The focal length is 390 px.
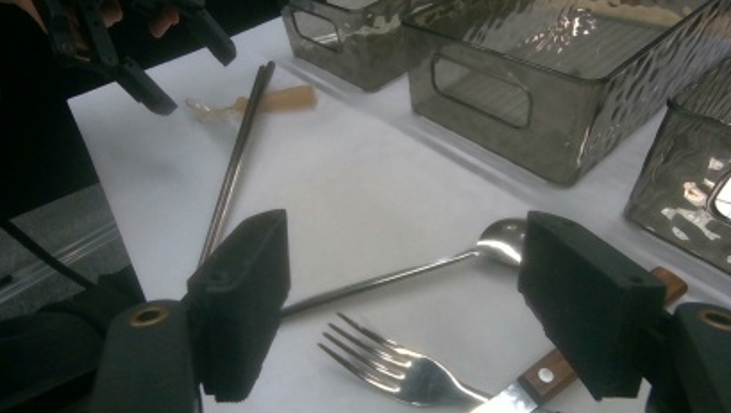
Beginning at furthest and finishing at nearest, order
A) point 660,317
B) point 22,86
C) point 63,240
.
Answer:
point 63,240 → point 22,86 → point 660,317

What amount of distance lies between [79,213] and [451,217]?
4.834ft

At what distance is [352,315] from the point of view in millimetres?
211

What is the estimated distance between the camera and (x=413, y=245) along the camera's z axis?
237 mm

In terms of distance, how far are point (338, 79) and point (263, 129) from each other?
0.323 feet

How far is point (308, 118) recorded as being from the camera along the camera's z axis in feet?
1.166

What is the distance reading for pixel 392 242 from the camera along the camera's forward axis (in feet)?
0.794

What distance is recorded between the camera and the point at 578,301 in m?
0.076

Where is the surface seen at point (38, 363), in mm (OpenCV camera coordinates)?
(-204, 98, 243)

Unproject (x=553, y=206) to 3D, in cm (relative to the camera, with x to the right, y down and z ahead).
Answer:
(11.8, 0.0, 24.1)

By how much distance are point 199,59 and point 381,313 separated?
1.387 ft

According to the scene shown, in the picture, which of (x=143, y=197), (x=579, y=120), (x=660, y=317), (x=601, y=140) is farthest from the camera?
(x=143, y=197)

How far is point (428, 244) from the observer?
236mm

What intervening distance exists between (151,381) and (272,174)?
26.2 centimetres

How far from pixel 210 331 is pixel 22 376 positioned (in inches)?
10.14

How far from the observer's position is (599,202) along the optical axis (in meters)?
0.237

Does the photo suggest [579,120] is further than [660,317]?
Yes

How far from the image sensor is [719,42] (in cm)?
29.2

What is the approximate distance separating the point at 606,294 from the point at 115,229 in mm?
1427

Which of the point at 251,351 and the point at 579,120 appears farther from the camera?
the point at 579,120

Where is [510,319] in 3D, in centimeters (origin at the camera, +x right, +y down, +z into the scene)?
(7.3, 5.7, 19.5)

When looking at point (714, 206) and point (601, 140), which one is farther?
point (601, 140)

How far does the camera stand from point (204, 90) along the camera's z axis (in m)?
0.426
